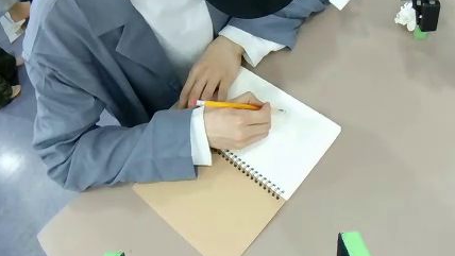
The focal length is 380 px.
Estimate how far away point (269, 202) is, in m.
0.55
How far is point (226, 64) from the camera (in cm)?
62.5
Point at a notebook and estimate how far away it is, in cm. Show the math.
Position in the image: (219, 210)
Endpoints: (178, 232), (296, 99)
Span in the image = √((296 - 178)² + (232 - 99)²) = 178 px
Physical span ≈ 27.8 cm
Distance = focal length · physical span / span in the image = 380 · 27.8 / 178 = 59.3 cm
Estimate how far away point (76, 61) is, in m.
0.52
